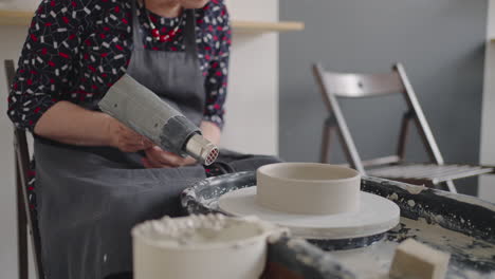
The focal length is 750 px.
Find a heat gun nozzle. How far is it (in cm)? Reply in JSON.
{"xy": [202, 149], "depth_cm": 119.9}
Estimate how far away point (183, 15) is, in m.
1.684
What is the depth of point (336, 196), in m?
1.090
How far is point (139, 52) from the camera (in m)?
1.604
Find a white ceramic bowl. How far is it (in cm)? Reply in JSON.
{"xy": [308, 188], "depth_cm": 108.2}
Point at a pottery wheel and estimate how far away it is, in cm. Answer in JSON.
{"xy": [319, 224], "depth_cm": 105.3}
